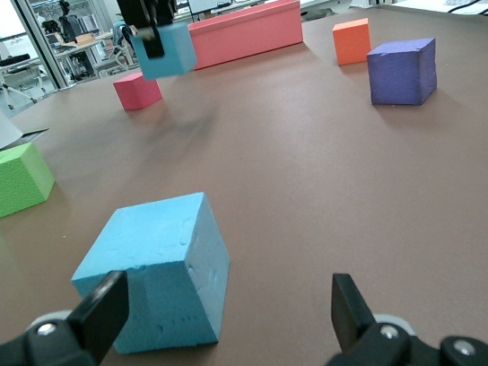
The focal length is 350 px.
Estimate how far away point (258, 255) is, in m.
0.24
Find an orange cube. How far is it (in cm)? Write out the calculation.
Position in the image: (352, 42)
Edges: (334, 44), (370, 39)
Size in pixels = √((370 − 334)² + (44 − 39)²) = 36 px
Physical size ≈ 6.0 cm
Depth = focal length × physical size / size in pixels = 350 × 6.0 / 36 = 58.3 cm
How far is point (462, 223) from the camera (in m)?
0.22
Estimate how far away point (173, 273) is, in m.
0.17
